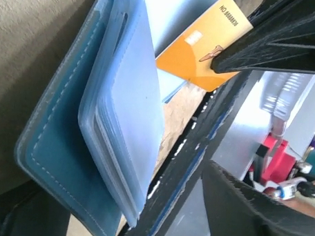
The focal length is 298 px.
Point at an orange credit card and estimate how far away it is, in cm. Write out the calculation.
Location: (197, 51)
Endpoints: (182, 78), (246, 17)
Span in the image = sqrt((246 - 182)^2 + (78 - 17)^2) = 88 px
True span ≈ 5.4 cm
Depth = focal length * true span / span in the image = 298 * 5.4 / 88 = 18.3 cm
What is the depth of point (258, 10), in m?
0.183
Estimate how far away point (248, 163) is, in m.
0.731
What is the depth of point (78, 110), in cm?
8.2
